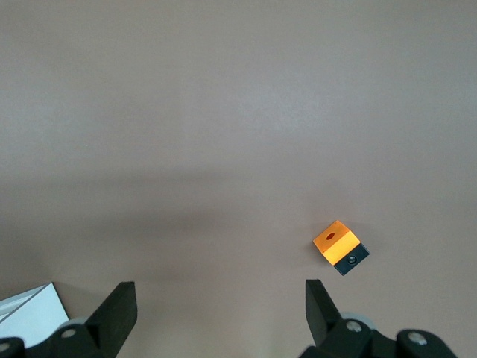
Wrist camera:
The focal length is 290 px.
breadth of the block at 340,246: 8.9 centimetres.
the block at 340,246 depth estimate: 55.2 centimetres.
